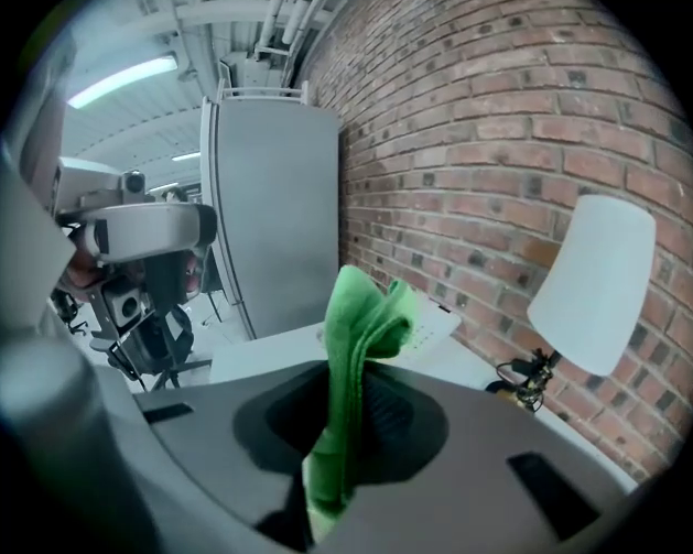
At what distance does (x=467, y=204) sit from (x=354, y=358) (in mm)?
412

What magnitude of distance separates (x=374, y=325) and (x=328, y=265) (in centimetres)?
75.7

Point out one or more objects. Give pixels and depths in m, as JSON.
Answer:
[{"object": "green cloth", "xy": [363, 308], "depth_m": 0.102}]

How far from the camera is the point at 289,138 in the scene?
1.720 ft

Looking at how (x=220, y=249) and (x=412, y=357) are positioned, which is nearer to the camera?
(x=412, y=357)

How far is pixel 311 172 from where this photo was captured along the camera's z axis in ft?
2.05

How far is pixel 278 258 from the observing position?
700 mm

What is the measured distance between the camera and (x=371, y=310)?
3.97 inches

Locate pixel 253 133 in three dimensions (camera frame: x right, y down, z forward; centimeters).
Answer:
(-34.7, -53.5, 45.7)

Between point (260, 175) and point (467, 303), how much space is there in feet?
2.63

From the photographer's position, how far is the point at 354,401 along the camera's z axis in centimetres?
8.9

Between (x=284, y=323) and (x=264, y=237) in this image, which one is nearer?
(x=264, y=237)

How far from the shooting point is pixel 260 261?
0.67 metres

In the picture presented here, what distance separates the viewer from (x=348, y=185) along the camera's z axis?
2.440 feet

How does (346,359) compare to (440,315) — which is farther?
(440,315)

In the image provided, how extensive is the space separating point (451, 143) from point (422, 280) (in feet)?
1.26

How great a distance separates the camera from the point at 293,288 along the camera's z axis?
0.79m

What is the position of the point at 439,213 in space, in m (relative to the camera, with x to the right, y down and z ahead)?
(0.243, -0.168, 0.386)
